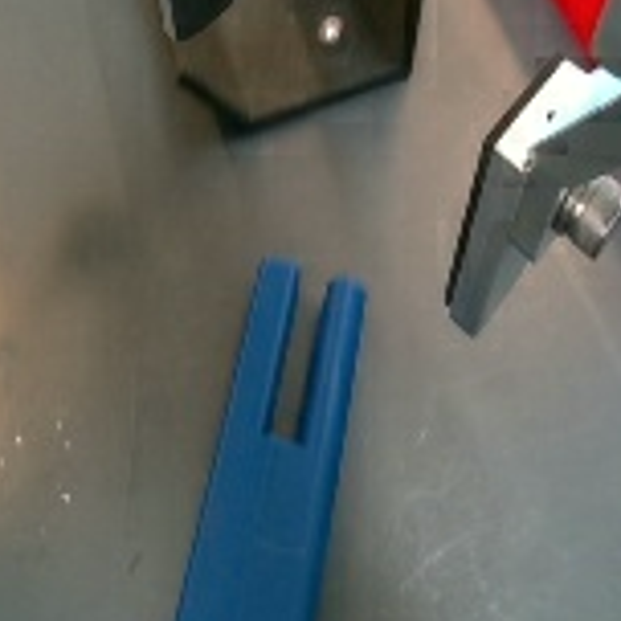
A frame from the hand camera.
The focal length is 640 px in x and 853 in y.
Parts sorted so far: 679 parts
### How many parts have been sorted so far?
679 parts

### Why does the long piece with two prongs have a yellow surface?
The two-pronged piece is actually blue, not yellow.

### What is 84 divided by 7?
84 divided by 7 is 12.

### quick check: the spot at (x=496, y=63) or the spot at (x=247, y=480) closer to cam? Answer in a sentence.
Of the spot at (x=496, y=63) and the spot at (x=247, y=480), the shallower in depth is the spot at (x=247, y=480).

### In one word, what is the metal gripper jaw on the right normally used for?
Gripping

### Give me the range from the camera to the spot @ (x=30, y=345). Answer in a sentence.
Measured from the camera, the spot @ (x=30, y=345) is 0.230 m away.

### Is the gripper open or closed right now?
The gripper looks open, with a wide gap between its jaws.

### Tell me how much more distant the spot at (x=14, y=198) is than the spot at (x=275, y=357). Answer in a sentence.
Taking the spot at (x=275, y=357) as the reference, the spot at (x=14, y=198) is farther away by 0.040 m.

